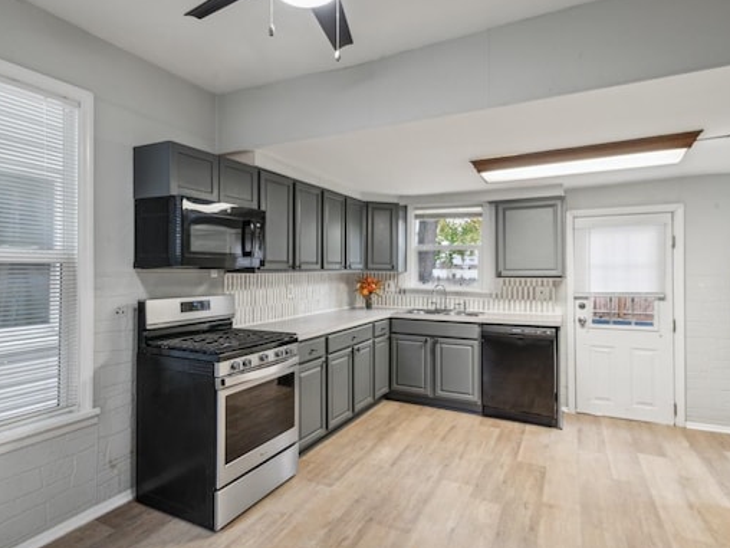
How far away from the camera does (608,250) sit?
4505 mm

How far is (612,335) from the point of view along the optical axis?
14.7 feet

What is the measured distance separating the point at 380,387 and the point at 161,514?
2.41 metres

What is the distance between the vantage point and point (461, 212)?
5.08 meters

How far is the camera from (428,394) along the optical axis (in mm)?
4499

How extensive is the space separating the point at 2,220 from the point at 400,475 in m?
2.79

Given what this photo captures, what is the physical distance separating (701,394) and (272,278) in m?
4.00

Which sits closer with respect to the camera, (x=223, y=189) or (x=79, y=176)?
(x=79, y=176)

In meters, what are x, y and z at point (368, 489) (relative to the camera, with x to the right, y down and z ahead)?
(0.01, 1.39, 2.83)

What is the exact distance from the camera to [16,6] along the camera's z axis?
201 cm

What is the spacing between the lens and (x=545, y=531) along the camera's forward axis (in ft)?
8.06

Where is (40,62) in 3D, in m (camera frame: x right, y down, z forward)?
(-1.65, -1.07, 2.12)

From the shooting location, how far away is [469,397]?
14.2 feet

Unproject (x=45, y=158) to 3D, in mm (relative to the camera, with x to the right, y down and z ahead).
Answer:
(-1662, -597, 2159)

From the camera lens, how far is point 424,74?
254 centimetres

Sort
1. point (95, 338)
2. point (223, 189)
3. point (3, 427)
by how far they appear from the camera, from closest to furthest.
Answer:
1. point (3, 427)
2. point (95, 338)
3. point (223, 189)

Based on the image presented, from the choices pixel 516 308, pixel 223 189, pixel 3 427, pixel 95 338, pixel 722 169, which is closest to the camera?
pixel 3 427

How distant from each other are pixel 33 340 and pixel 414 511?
2.29 meters

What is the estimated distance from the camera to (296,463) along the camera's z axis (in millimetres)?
2974

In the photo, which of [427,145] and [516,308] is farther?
[516,308]

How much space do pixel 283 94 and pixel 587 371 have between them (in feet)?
12.7

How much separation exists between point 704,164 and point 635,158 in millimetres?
902

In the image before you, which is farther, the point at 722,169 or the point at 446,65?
the point at 722,169
